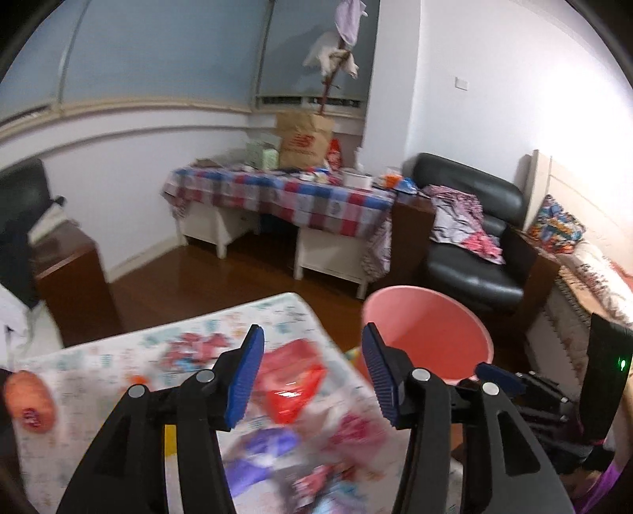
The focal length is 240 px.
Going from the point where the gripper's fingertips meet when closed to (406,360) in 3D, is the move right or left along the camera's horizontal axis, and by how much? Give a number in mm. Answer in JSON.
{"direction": "right", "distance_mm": 35}

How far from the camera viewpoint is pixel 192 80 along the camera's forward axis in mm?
1046

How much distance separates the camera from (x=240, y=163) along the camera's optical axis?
1.391 metres

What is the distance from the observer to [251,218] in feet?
5.447

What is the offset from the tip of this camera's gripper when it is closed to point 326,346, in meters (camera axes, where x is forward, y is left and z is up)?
(0.191, -0.017, -0.072)

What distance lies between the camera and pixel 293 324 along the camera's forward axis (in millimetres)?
357

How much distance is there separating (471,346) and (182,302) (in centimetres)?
116.2

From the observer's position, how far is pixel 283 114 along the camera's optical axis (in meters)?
1.272

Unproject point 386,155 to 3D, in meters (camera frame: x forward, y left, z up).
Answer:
(1.397, -0.461, 0.729)

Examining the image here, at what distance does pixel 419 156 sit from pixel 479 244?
2.209ft

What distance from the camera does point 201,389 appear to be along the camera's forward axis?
65 mm

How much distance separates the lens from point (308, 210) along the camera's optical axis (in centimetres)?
108.9

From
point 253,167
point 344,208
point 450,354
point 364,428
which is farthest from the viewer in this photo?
point 253,167

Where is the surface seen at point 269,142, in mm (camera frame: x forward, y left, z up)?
(1317, 275, 763)

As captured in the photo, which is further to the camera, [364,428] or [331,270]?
[331,270]

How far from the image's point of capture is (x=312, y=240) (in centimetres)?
121.0

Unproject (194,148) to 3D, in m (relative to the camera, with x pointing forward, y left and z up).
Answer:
(1.373, 0.818, 0.821)

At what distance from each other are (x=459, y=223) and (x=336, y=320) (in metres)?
0.817

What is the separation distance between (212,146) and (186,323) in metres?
1.651

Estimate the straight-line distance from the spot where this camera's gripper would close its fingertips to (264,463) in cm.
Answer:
15.1

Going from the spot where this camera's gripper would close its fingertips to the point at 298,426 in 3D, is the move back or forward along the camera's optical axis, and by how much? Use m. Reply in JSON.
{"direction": "forward", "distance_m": 0.095}

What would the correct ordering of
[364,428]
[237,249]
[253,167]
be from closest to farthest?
1. [364,428]
2. [253,167]
3. [237,249]

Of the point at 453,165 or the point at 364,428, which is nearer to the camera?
the point at 364,428

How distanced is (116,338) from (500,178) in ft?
6.199

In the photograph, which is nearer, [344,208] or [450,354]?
[450,354]

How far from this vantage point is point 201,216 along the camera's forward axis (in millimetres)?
1369

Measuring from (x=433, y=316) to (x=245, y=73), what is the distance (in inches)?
81.85
